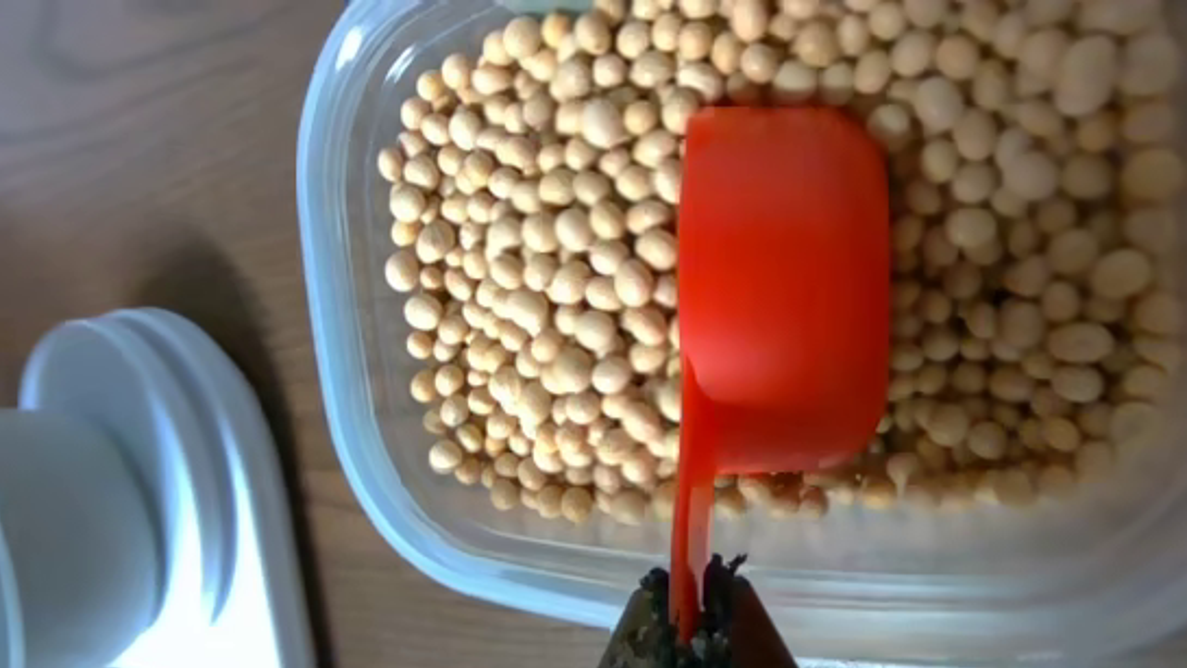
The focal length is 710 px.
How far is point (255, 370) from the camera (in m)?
0.284
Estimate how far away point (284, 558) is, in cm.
27.0
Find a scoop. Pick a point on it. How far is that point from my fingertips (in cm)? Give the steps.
Where the fingertips would meet: pixel (670, 647), depth: about 9.5 cm
Scoop: pixel (782, 199), depth: about 10.3 cm
Ahead = object depth - fingertip depth = 10.3 - 9.5 = 0.8 cm
Right of the fingertips: about 1.6 cm
Down from the fingertips: about -6.2 cm
Distance = sqrt(ahead^2 + right^2 + down^2) = sqrt(0.8^2 + 1.6^2 + (-6.2)^2) = 6.5 cm
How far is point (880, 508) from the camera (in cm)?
12.1
